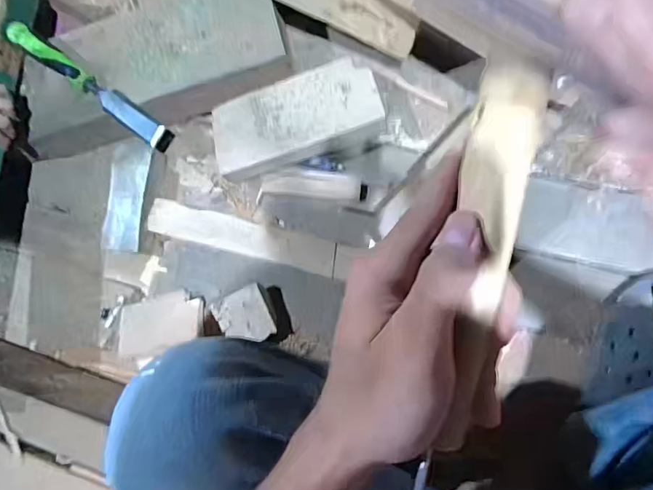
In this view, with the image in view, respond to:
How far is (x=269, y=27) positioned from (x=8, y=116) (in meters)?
0.378

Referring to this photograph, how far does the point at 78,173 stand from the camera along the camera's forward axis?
2.691 ft

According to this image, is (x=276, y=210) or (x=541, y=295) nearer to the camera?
(x=541, y=295)

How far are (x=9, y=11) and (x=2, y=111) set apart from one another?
15.6 cm

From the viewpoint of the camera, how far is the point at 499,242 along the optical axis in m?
0.175

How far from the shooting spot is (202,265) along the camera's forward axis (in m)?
0.726

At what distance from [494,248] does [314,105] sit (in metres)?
0.545

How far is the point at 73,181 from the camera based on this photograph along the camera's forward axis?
2.707ft

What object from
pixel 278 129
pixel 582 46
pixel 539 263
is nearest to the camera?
pixel 582 46

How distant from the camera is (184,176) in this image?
76.3 cm

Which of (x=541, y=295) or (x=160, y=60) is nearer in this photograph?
(x=541, y=295)

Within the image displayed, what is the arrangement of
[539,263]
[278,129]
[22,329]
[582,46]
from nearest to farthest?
[582,46]
[539,263]
[278,129]
[22,329]

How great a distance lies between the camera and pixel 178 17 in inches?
27.85

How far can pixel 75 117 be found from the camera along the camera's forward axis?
0.764m

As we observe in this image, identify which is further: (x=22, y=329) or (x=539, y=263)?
(x=22, y=329)

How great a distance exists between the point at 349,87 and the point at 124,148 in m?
0.353

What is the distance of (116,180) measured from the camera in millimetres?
743

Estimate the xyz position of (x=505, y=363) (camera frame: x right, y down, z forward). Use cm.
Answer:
(25.3, 16.7, 61.5)

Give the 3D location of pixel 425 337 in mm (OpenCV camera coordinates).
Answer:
(35, 32, 155)

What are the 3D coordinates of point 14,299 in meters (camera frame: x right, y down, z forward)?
(-0.511, 0.094, 0.806)

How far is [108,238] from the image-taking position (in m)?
0.741

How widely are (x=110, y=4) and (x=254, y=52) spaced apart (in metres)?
0.315

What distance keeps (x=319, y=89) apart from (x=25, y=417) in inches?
23.50
